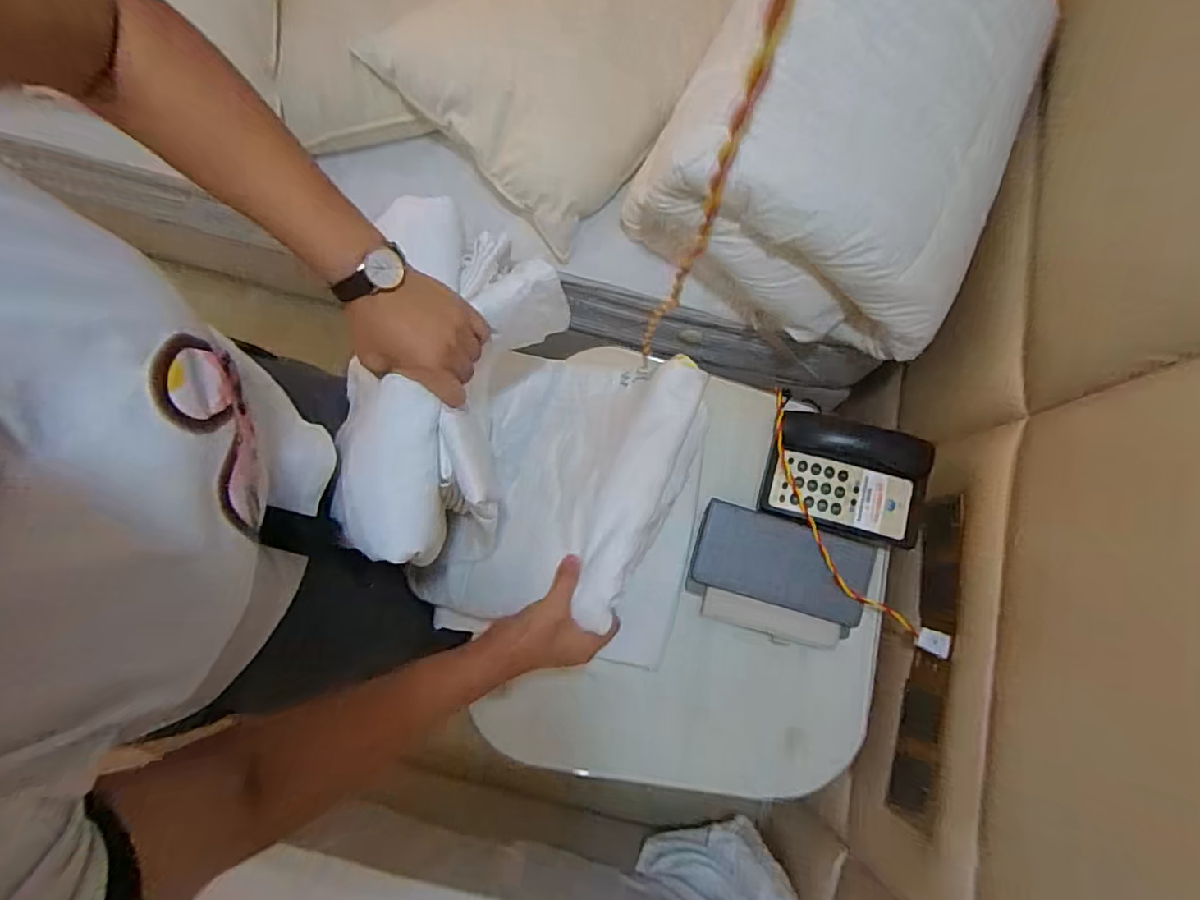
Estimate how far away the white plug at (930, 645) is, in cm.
76.8
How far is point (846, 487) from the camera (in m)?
0.774
